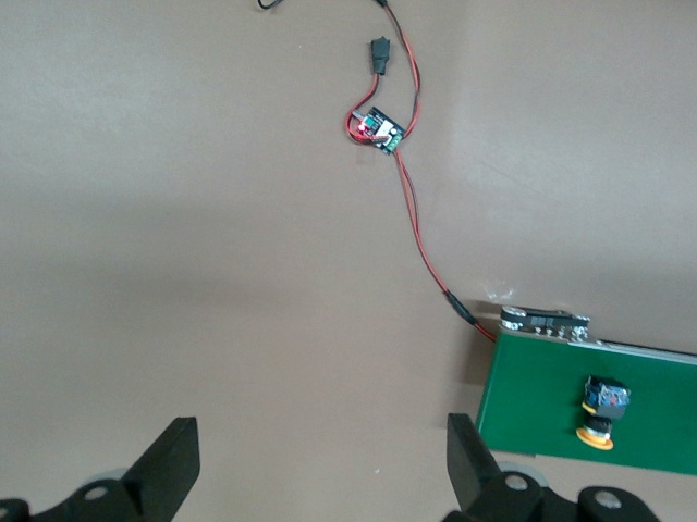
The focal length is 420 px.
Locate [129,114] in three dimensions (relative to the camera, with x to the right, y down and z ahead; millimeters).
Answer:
(-263, -179, 494)

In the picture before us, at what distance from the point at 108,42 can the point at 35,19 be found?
0.261 feet

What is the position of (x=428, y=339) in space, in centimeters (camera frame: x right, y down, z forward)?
(10.2, 9.8, 56.0)

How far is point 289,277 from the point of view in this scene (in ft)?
1.767

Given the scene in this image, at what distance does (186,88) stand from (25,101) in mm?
187

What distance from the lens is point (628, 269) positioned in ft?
1.799

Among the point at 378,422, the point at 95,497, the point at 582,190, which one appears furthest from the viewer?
the point at 378,422

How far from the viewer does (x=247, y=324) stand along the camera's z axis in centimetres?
54.9

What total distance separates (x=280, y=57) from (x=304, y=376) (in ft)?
1.311

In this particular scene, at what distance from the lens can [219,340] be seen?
552 millimetres

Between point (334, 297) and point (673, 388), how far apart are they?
0.429 metres

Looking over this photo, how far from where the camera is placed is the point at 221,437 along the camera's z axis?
0.579 metres

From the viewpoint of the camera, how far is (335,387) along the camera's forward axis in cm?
56.9

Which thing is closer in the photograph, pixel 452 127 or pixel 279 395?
pixel 452 127

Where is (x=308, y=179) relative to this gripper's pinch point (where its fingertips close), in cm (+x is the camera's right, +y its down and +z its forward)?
(-4.2, -16.7, 35.1)

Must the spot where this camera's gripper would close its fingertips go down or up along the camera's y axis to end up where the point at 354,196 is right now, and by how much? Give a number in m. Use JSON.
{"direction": "up", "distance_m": 0.148}

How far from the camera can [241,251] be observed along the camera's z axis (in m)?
0.530

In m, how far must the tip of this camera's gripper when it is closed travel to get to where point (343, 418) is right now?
0.440

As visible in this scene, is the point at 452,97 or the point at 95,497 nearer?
the point at 95,497

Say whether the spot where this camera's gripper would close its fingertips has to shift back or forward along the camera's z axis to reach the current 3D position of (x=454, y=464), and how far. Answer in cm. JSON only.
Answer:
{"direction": "back", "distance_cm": 2.5}

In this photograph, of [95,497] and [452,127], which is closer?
[95,497]

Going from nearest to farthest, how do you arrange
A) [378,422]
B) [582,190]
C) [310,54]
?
[310,54] < [582,190] < [378,422]

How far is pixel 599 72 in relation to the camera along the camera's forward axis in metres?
0.499

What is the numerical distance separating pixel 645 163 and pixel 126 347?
2.304 ft

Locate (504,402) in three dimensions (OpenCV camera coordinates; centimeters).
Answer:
(18.5, 16.6, 50.8)

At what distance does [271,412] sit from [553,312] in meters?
0.393

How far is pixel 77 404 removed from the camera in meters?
0.563
